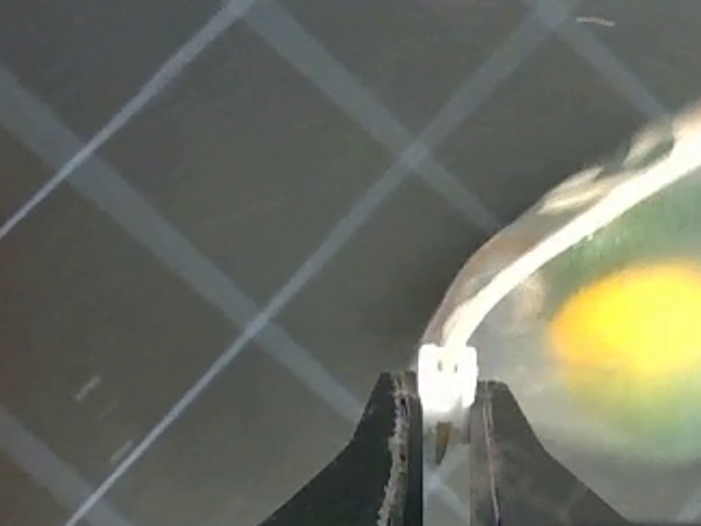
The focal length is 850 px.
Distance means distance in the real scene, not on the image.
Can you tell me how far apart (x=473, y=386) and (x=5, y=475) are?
11.88 inches

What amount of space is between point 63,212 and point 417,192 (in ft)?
0.516

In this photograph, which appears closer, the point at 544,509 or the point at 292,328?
the point at 544,509

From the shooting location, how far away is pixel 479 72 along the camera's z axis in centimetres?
41.3

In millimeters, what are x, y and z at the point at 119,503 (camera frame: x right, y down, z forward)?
(-98, 104, 376)

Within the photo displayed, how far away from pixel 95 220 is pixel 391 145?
137 mm

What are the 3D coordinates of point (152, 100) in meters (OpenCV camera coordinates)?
(-0.088, -0.073, 0.401)

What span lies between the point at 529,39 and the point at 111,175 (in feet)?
0.684

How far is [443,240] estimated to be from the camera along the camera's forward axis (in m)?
0.401

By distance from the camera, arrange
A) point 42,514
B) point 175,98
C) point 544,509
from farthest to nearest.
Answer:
point 175,98
point 42,514
point 544,509

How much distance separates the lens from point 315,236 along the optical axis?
39.8 centimetres

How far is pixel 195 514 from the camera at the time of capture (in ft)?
1.239

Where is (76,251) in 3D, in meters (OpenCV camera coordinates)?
(-0.118, -0.005, 0.390)

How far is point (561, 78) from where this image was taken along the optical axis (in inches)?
16.38

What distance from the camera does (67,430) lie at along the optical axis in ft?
1.245

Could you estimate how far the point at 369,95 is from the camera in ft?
1.339

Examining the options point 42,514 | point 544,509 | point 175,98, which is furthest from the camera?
point 175,98

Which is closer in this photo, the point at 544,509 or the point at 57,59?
the point at 544,509

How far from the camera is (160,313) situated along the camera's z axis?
15.29 inches

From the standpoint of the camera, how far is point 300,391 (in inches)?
15.27

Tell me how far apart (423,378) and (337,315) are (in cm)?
26.1

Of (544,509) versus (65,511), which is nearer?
(544,509)

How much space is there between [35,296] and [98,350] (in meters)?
0.035
